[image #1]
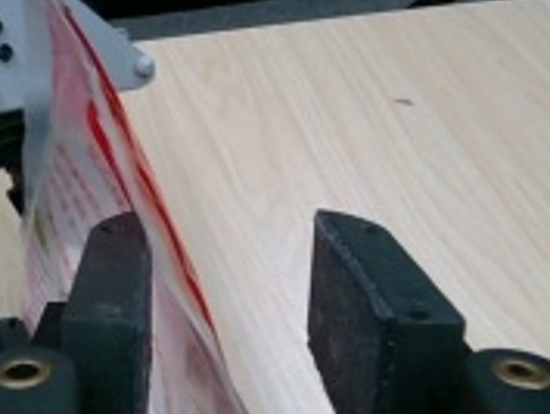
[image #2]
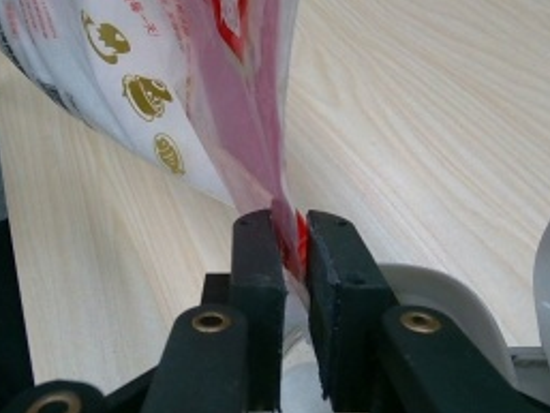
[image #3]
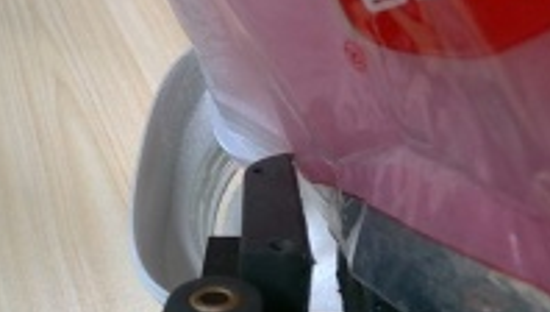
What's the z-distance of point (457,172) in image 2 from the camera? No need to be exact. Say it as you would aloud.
twenty-nine centimetres

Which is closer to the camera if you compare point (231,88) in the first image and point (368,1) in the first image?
point (231,88) in the first image

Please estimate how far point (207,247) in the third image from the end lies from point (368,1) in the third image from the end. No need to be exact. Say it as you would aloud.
one hundred thirty-two centimetres

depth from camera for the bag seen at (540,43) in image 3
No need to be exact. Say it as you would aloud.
five centimetres

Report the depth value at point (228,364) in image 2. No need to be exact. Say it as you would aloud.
six centimetres

